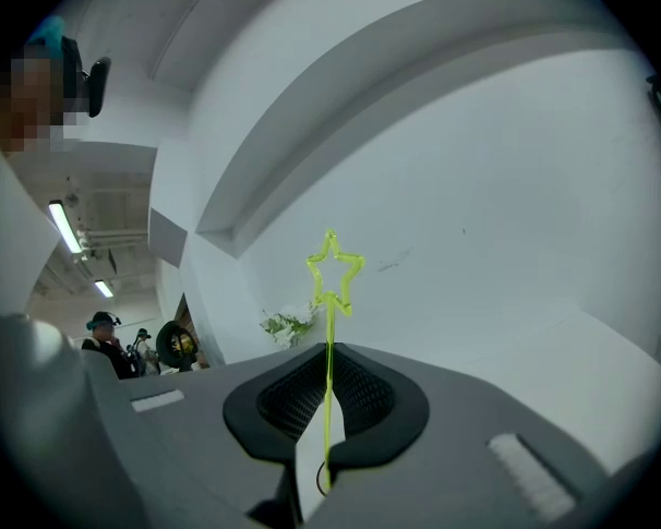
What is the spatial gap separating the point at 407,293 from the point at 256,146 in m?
0.542

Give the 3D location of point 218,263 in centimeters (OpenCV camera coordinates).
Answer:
(-47.6, -0.5, 62.2)

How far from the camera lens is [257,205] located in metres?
0.570

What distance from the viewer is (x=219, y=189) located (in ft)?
1.483

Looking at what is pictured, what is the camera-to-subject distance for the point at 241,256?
2.190 feet

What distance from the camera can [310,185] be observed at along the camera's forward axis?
0.440 metres

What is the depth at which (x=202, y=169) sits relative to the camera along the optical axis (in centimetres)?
50.0

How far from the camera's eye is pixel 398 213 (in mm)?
331

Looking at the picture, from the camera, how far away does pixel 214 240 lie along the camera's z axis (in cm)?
64.1

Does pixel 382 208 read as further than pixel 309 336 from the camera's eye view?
No

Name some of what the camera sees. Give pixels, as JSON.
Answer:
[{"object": "star stick", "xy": [328, 316]}]

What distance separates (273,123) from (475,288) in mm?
597

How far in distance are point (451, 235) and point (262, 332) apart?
0.723 m

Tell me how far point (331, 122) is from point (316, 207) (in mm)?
253

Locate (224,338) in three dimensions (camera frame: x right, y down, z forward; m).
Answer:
(-0.394, 0.276, 0.519)

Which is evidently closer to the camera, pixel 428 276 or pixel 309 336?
pixel 428 276

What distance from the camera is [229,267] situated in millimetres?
652

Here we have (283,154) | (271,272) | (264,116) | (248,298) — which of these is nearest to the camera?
(264,116)
